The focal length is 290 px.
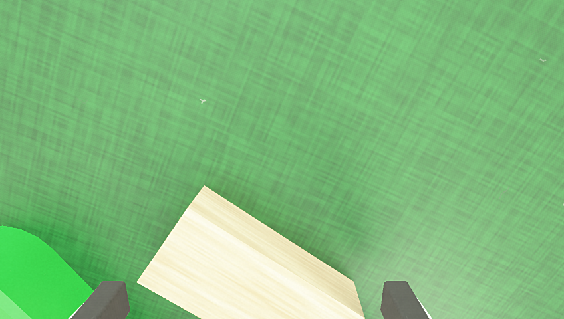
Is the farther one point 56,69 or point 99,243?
point 99,243

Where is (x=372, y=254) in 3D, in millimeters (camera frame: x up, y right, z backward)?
(-44, 43, -136)

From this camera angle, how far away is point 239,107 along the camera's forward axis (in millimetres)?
118

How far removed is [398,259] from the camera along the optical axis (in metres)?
0.137

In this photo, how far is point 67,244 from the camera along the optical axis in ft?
0.455

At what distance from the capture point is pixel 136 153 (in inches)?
4.91

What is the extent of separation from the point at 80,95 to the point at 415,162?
141mm

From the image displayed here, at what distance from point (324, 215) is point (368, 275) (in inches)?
1.53

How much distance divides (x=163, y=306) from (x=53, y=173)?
0.082m

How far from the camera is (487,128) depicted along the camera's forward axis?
0.118 metres

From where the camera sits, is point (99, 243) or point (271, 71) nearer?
point (271, 71)

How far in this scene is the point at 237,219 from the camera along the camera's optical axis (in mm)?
122

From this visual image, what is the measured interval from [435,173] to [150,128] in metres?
0.122

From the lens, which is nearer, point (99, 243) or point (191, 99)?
point (191, 99)

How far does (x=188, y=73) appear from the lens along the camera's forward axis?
0.376ft

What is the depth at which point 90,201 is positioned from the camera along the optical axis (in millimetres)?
132

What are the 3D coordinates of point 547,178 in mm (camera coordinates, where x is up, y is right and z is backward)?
(-8, 113, -123)
